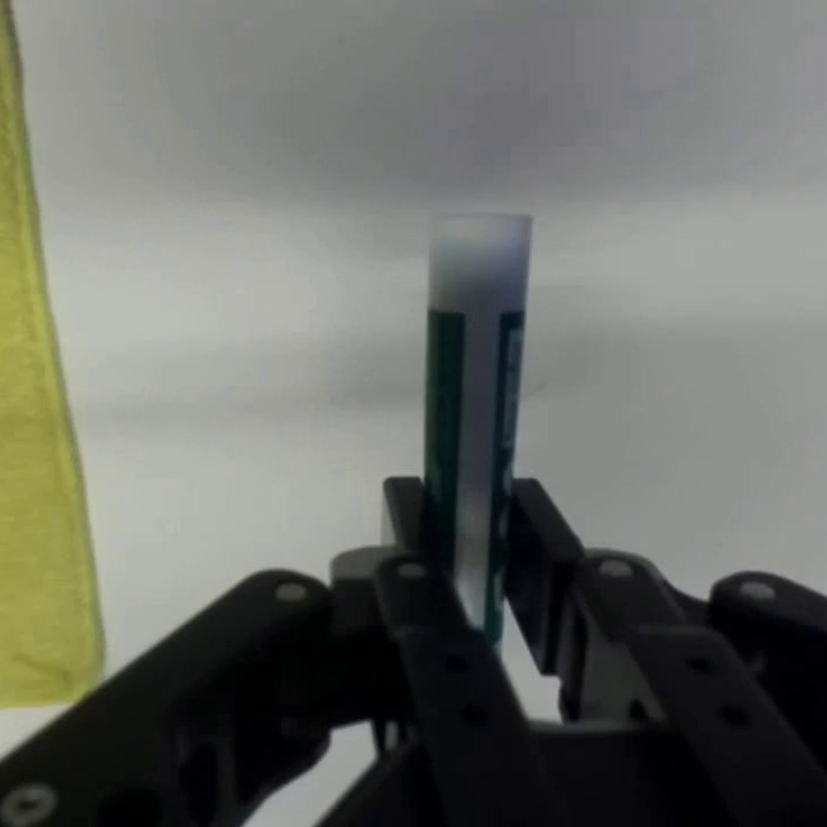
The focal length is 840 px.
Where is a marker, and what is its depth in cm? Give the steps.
Position in the image: (479, 239)
Edges: (425, 422), (515, 429)
Apparent size = √((515 - 425)² + (429 - 422)²) = 90 px
Actual size ≈ 1.6 cm
Depth = focal length × actual size / apparent size = 840 × 1.6 / 90 = 14.9 cm
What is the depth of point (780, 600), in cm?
11.8
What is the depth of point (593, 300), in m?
0.27
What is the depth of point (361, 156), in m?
0.26
